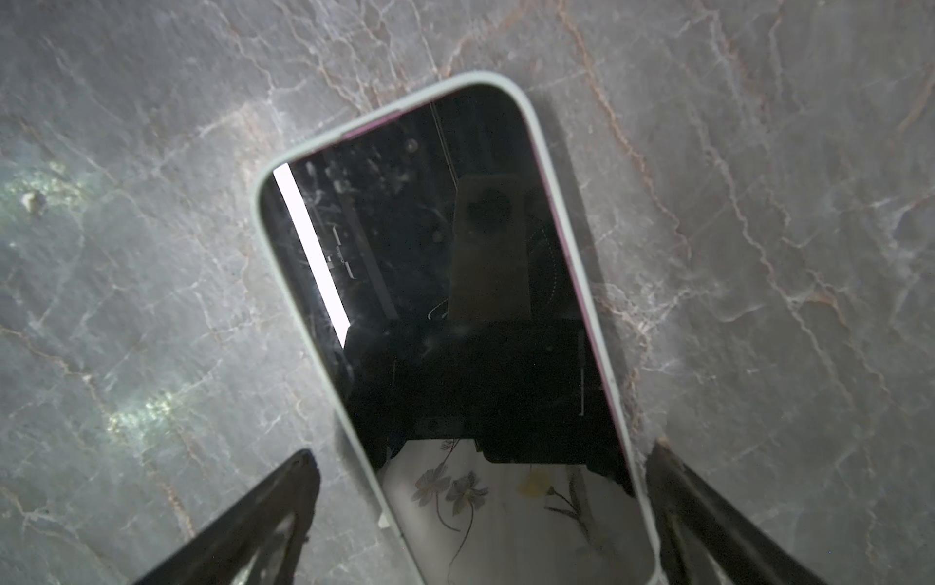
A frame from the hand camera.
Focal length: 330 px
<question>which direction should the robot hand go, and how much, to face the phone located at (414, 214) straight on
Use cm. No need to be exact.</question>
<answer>left 2 and up 6</answer>
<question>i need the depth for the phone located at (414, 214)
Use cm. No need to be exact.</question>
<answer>9</answer>
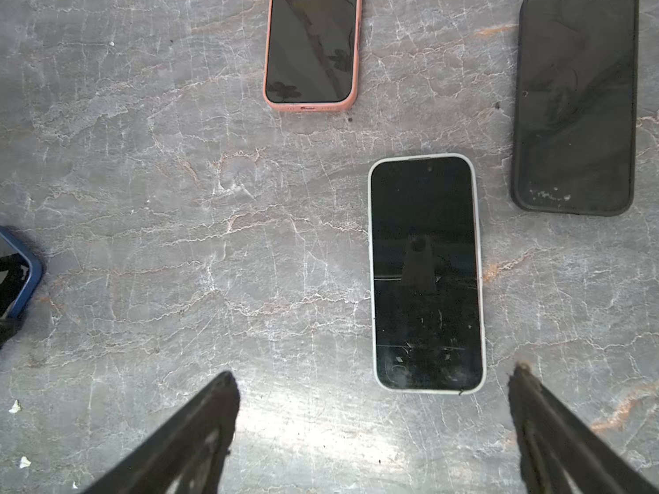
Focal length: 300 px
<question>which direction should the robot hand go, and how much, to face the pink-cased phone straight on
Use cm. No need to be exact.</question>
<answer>left 6 and up 6</answer>
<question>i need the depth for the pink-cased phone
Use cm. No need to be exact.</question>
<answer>23</answer>
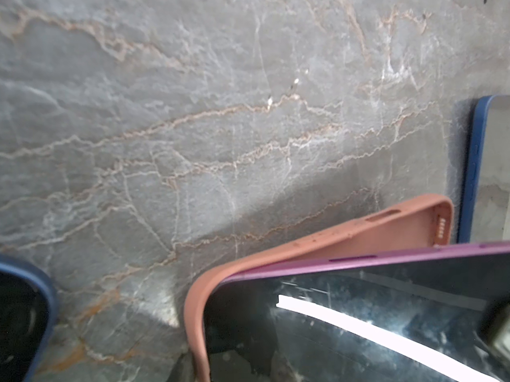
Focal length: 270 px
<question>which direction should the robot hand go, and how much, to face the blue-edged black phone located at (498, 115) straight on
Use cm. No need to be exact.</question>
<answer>right 19 and up 6</answer>
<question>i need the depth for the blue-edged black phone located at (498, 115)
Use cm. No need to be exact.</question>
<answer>19</answer>
